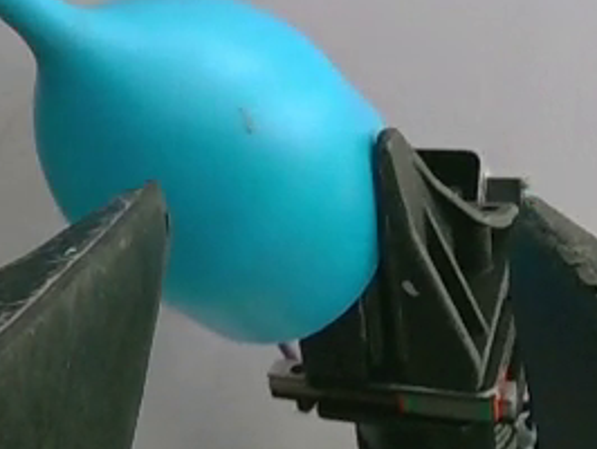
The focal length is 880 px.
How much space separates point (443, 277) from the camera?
269 millimetres

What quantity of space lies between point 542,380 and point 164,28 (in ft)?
0.347

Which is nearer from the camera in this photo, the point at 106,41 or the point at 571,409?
the point at 571,409

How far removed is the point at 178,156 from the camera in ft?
0.610

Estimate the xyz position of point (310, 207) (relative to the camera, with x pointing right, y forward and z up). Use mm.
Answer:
(3, 212, 4)

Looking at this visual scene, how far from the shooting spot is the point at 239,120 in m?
0.191

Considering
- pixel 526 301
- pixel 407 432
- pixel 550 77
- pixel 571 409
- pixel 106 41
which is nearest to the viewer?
pixel 571 409

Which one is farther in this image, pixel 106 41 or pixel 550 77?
pixel 550 77

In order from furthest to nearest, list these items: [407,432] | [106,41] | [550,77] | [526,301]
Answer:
[550,77] > [407,432] > [106,41] > [526,301]

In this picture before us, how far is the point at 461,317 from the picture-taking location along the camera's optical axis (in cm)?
27.5

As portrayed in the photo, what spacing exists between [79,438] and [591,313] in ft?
0.212

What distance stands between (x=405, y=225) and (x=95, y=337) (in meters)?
0.134

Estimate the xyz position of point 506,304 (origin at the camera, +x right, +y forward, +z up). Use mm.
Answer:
(70, 300, -26)

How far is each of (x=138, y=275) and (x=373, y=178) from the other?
10.7 centimetres

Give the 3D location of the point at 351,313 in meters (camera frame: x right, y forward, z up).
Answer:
(0.015, 0.259, -0.025)

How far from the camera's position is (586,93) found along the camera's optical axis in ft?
1.870

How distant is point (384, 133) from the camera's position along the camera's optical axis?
23.7cm

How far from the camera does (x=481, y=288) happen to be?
29.8 centimetres

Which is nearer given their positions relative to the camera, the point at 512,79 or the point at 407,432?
the point at 407,432

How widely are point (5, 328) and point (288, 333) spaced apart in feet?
0.497

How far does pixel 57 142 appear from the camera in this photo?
18.5cm

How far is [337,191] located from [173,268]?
0.146 ft

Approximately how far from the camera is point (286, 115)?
20.0 cm
